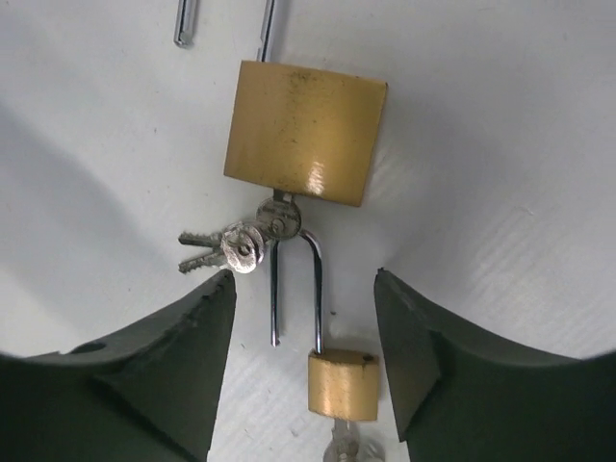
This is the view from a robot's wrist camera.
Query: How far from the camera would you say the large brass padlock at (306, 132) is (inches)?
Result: Around 5 inches.
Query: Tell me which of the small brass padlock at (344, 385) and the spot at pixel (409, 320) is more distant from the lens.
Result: The small brass padlock at (344, 385).
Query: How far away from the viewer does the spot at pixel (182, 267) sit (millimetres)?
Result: Around 178 millimetres.
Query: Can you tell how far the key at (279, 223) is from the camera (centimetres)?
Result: Around 15 centimetres.
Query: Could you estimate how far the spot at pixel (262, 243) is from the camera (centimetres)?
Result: Around 16 centimetres.
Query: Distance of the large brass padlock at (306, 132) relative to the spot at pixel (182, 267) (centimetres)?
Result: Around 9 centimetres.
